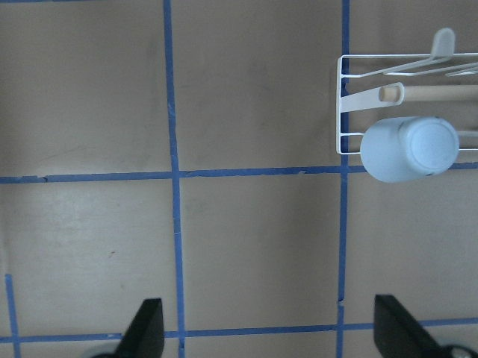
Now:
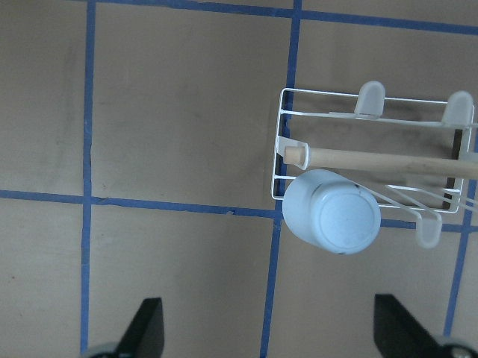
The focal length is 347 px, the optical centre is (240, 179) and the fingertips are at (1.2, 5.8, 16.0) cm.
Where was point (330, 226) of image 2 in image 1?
[419, 153]
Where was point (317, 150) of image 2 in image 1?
[408, 87]
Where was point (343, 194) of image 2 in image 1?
[426, 124]
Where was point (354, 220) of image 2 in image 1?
[438, 145]
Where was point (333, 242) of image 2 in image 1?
[424, 165]
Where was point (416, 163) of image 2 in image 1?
out of view
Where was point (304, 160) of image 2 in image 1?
[399, 96]
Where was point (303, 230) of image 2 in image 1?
[390, 163]
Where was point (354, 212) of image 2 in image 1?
[437, 139]
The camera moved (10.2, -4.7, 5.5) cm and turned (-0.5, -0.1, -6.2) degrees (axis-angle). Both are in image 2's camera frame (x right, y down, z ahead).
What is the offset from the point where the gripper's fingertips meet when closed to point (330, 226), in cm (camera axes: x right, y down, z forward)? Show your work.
Same point in image 1: (419, 153)
Lens distortion: small
Without the rotation = (419, 153) rotated by (0.5, 0.1, 6.2) degrees = (422, 169)
Disparity in x = 422 − 330 = 92 px
Pixels from centre = 422 − 240 = 182 px
Depth = (focal length × move right − pixels from centre × move ahead) ÷ disparity = (347 × 10.2 − 182 × 5.5) ÷ 92 = (3539.4 − 1001) ÷ 92 = 2538.4 ÷ 92 = 27.6 cm
Right of the camera = (x − centre x) × depth ÷ focal length = (330 − 240) × 27.6 ÷ 347 = 7.2 cm
Down from the camera = (y − centre y) × depth ÷ focal length = (226 − 179) × 27.6 ÷ 347 = 3.7 cm
Offset = (right, down, depth) − fingertips = (7.2, 3.7, 27.6) − (1.2, 5.8, 16.0) = (6.0, -2.1, 11.6) cm
Between the fingers? no
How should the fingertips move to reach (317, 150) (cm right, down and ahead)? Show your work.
Same point in image 1: (408, 87)
Lens distortion: small
Without the rotation = (408, 87) rotated by (0.5, 0.1, 6.2) degrees = (418, 102)
Disparity in x = 418 − 317 = 101 px
Pixels from centre = 418 − 240 = 178 px
Depth = (focal length × move right − pixels from centre × move ahead) ÷ disparity = (347 × 10.2 − 178 × 5.5) ÷ 101 = (3539.4 − 979) ÷ 101 = 2560.4 ÷ 101 = 25.4 cm
Right of the camera = (x − centre x) × depth ÷ focal length = (317 − 240) × 25.4 ÷ 347 = 5.6 cm
Down from the camera = (y − centre y) × depth ÷ focal length = (150 − 179) × 25.4 ÷ 347 = -2.1 cm
Offset = (right, down, depth) − fingertips = (5.6, -2.1, 25.4) − (1.2, 5.8, 16.0) = (4.4, -7.9, 9.4) cm
Between the fingers? no
